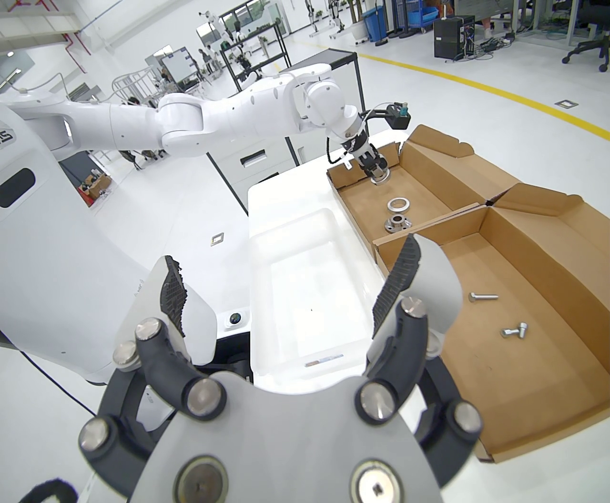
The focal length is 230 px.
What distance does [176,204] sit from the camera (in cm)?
293.9

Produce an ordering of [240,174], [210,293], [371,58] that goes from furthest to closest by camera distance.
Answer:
[371,58] → [210,293] → [240,174]

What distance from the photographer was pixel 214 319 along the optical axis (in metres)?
0.567

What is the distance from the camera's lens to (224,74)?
490.3 centimetres

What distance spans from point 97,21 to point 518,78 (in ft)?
24.850

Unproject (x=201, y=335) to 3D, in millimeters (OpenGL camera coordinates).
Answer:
(-204, -203, -496)

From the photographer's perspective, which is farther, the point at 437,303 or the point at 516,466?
the point at 516,466

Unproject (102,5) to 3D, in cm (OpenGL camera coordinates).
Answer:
(-409.1, 507.6, -429.8)

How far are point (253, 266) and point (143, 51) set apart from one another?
273.59 inches

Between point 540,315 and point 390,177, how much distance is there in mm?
419

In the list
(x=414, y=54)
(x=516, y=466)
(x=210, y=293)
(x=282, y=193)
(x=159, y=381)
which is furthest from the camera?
(x=414, y=54)

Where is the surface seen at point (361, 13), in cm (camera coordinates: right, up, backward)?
(131.1, 442.6, -411.2)

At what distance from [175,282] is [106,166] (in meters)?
6.810

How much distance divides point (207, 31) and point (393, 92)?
4595mm

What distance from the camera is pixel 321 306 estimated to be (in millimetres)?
456

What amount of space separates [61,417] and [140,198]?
300.9 centimetres

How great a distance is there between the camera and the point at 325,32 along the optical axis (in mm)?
4794

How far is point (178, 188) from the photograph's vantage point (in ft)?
10.739

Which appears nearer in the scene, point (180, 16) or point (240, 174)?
point (240, 174)

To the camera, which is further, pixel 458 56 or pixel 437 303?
pixel 458 56

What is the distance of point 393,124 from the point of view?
488 millimetres

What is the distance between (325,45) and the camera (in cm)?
427.4

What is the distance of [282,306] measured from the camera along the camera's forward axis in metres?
0.489
